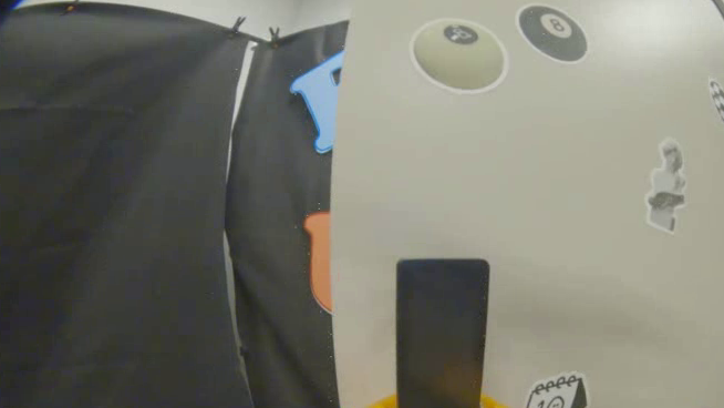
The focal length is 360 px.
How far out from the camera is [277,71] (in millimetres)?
1140

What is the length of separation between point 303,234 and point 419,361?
98.2 centimetres

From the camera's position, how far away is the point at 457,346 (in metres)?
0.104

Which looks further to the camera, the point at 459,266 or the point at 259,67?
the point at 259,67

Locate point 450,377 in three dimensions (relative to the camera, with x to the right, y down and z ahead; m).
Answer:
(0.027, 0.065, 0.102)

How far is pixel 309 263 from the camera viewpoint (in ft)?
3.418

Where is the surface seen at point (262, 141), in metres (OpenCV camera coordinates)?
(-0.328, -0.240, 1.122)

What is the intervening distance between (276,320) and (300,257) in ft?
0.834

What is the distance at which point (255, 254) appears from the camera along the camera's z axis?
112.0cm

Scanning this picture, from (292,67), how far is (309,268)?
0.761m

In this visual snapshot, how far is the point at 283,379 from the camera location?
102.8 cm

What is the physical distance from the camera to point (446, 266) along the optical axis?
10.9 centimetres

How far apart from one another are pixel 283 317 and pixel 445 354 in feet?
3.445

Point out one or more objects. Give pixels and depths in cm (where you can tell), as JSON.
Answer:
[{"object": "door", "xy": [559, 222]}, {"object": "dark handle", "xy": [442, 376], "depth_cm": 10.2}]

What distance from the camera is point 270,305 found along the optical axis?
1.083m

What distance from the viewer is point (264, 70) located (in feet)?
3.756
